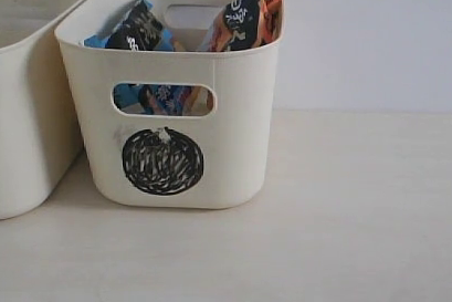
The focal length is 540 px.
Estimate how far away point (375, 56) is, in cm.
62.3
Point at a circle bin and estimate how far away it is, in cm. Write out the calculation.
Position in the image: (223, 145)
Opposite edges: (73, 97), (273, 97)
Span in pixels = 273 - 73 = 200 px
Physical span ~ 15.8 cm
Distance = focal length * physical span / span in pixels = 540 * 15.8 / 200 = 42.7 cm
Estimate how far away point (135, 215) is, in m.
0.475
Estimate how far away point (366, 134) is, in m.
0.611
